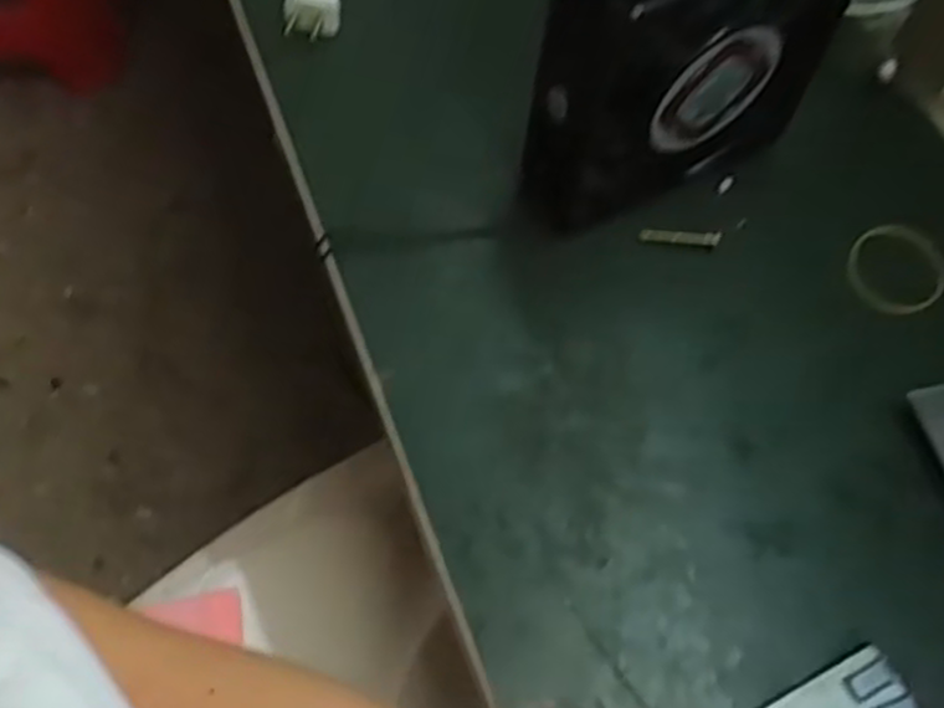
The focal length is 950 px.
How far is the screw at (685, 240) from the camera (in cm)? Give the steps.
Edges: (638, 237), (720, 240)
Real size ≈ 3.6 cm
Apparent size = √((720 − 638)² + (240 − 237)²) = 82 px
Depth = focal length × real size / apparent size = 950 × 3.6 / 82 = 41.7 cm
